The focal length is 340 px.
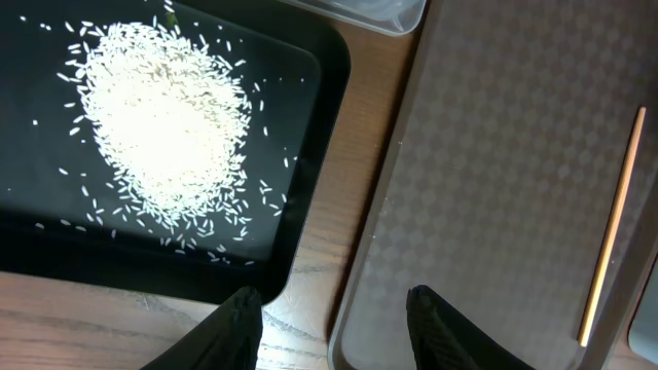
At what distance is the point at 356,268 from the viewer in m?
0.272

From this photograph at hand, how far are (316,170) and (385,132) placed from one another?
6.7cm

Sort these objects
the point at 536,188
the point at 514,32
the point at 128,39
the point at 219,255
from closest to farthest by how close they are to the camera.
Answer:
the point at 128,39 → the point at 219,255 → the point at 514,32 → the point at 536,188

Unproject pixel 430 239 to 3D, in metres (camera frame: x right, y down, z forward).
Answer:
(0.083, 0.046, 0.283)

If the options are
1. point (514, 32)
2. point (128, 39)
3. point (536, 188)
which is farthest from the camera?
point (536, 188)

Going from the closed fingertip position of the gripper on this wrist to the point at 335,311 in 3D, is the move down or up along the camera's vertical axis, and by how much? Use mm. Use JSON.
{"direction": "down", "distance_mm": 72}

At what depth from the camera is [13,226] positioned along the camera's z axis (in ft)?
0.695

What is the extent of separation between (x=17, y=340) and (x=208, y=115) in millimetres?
204

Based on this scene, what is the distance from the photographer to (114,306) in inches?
9.40

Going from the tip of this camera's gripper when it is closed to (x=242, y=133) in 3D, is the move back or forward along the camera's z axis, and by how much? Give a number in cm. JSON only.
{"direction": "forward", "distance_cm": 13.7}

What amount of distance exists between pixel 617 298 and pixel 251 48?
425 millimetres

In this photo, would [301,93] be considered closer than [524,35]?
Yes

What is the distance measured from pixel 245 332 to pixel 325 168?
18.1cm

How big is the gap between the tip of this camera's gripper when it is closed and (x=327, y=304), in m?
0.193

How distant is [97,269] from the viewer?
0.665 ft

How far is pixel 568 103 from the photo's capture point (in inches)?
11.39

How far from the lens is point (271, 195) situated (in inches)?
9.68

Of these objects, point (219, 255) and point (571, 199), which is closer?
point (219, 255)

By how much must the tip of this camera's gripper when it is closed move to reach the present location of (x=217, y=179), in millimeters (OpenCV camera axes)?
(-79, -38, 139)

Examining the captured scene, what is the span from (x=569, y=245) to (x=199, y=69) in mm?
357

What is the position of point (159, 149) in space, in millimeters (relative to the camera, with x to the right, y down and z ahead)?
(-115, -24, 222)

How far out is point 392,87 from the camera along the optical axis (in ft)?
0.833

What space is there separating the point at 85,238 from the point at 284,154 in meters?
0.145

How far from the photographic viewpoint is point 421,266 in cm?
28.6

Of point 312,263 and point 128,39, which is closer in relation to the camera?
point 128,39

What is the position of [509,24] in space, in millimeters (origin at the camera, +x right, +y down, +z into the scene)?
(142, -129, 264)

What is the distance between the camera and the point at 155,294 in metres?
0.199
